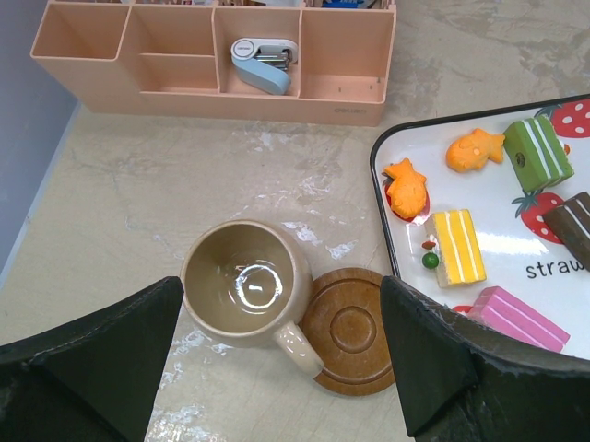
Is the upright tan mug seen at (244, 286) out past 81 cm from the camera?
no
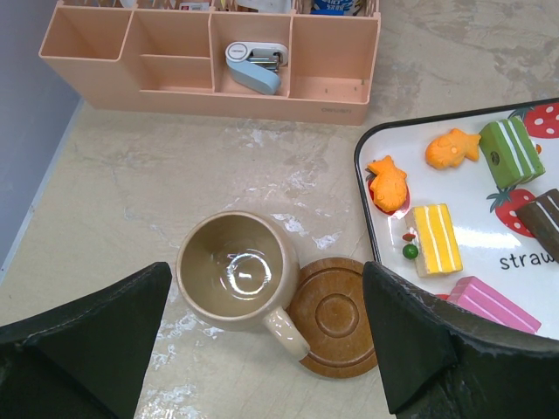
Is the white tray seen at (476, 246) out past 10 cm from the camera?
yes
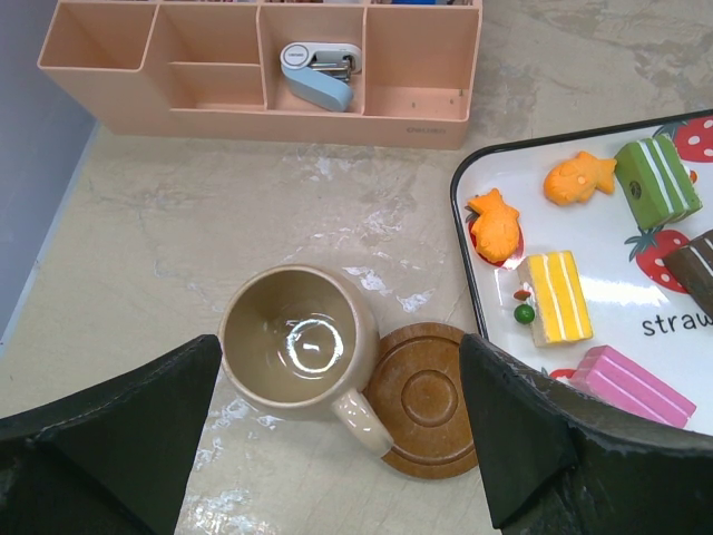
Is the brown round saucer seen at (429, 395) out past 68 cm from the camera?
no
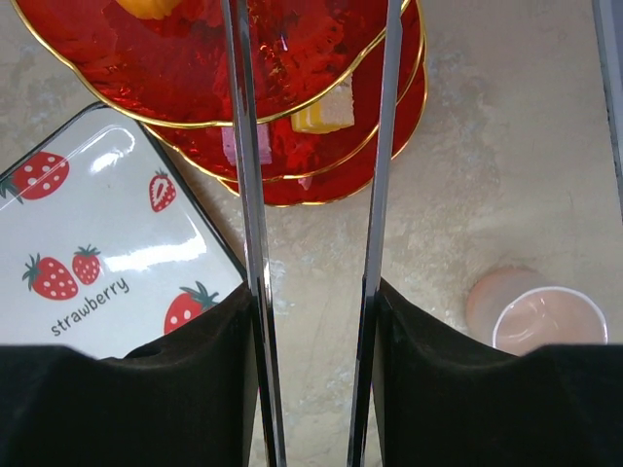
Is pixel (205, 307) out past 32 cm from the camera?
yes
